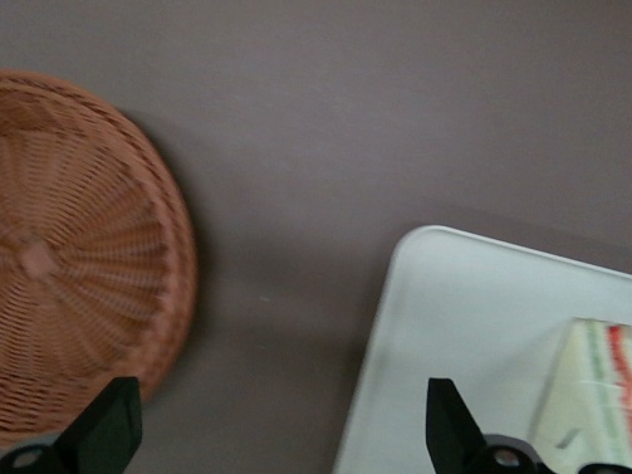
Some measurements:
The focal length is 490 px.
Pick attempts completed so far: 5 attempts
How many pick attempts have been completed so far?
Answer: 5 attempts
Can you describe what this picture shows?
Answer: A round brown wicker basket and a white tray holding a pale item with red and green stripes sit on a grey surface, with black gripper fingers at the bottom edge.
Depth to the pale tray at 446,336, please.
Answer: roughly 41.1 cm
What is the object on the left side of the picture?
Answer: It is a round, brown woven wicker basket.
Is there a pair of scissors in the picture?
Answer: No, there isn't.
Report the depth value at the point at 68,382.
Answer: roughly 42.1 cm
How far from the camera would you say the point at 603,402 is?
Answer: roughly 34.6 cm
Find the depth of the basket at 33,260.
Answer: roughly 41.4 cm
